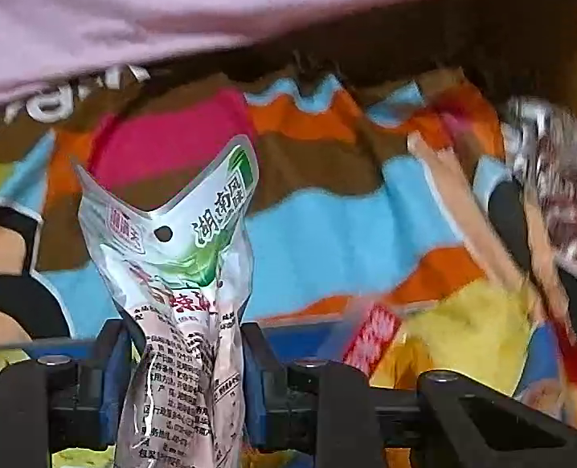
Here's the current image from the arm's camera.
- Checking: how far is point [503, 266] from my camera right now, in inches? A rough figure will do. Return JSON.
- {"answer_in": 13}
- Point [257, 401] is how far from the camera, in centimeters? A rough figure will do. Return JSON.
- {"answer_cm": 11}
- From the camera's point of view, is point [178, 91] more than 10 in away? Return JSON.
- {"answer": true}
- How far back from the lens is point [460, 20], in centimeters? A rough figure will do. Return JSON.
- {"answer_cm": 72}
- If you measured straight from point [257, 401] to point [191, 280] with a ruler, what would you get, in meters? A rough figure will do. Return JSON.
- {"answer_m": 0.03}
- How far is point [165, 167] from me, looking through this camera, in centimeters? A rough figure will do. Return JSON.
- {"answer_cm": 47}
